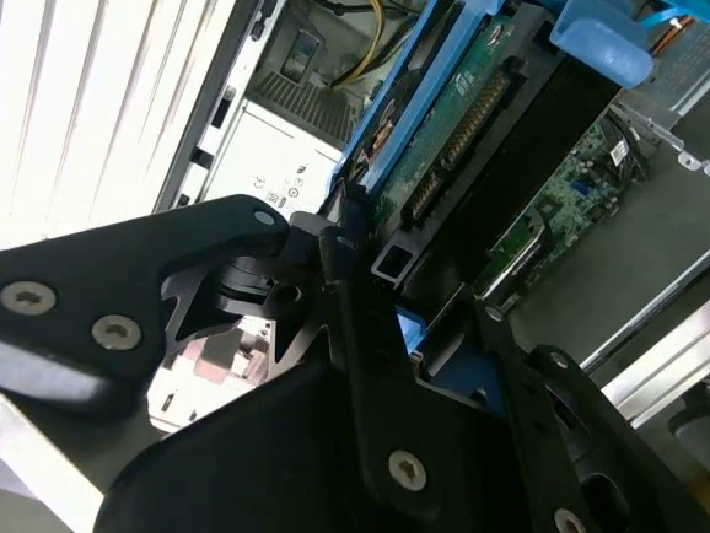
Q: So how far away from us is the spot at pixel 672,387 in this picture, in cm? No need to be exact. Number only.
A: 62
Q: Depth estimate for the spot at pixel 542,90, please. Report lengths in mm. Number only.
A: 105
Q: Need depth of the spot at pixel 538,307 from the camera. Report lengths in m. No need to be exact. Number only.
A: 0.50
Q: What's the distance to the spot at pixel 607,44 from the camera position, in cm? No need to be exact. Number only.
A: 9
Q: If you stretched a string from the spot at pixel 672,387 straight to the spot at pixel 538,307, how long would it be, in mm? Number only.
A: 281
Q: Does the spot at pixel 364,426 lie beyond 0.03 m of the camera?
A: Yes
